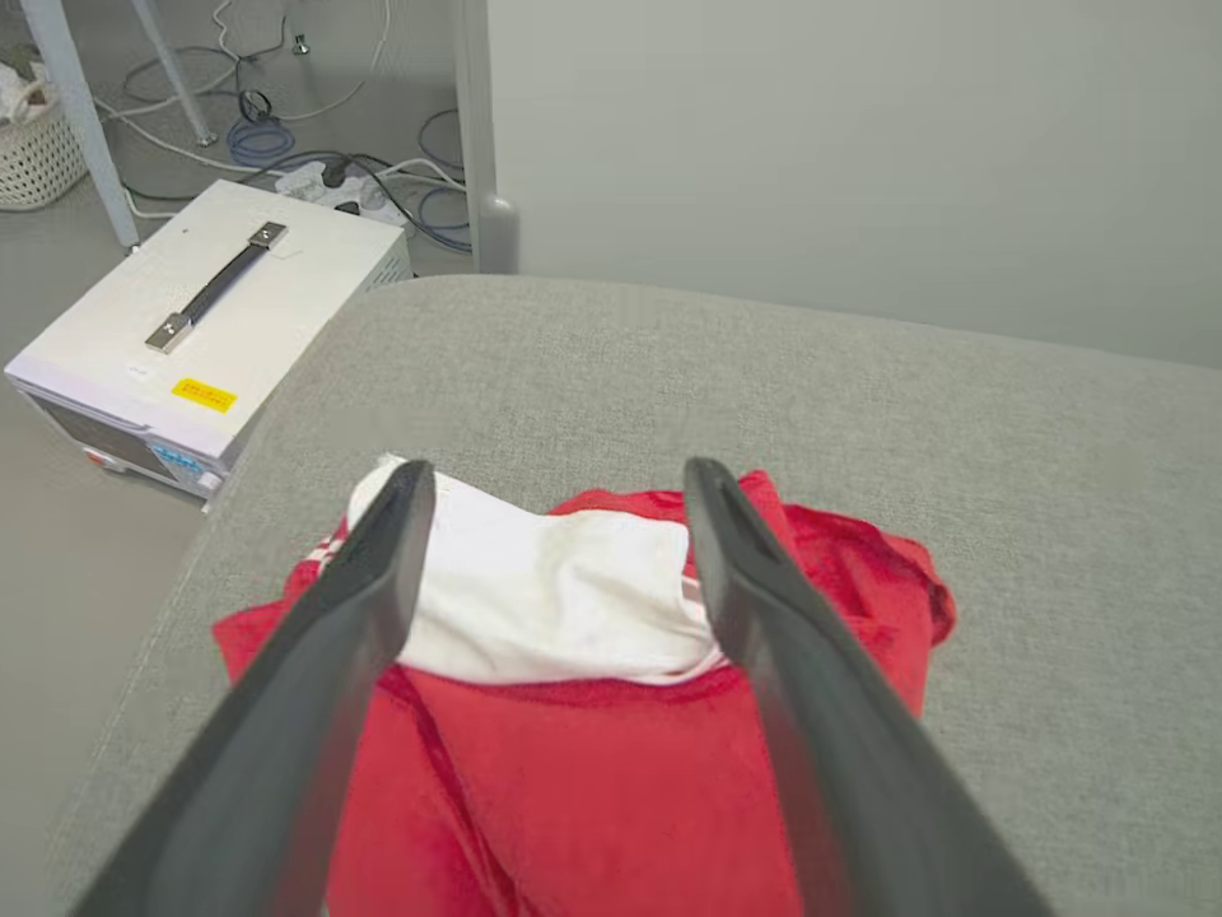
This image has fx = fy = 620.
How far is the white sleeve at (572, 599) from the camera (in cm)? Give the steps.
True span ≈ 5.4 cm
Opposite edges: (556, 680), (591, 511)
Span in pixels = √((591 - 556)² + (680 - 511)²) = 173 px
Depth = focal length × true span / span in pixels = 620 × 5.4 / 173 = 19.4 cm
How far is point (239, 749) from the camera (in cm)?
6.0
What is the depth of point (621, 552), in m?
0.185
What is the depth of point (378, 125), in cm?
115.4
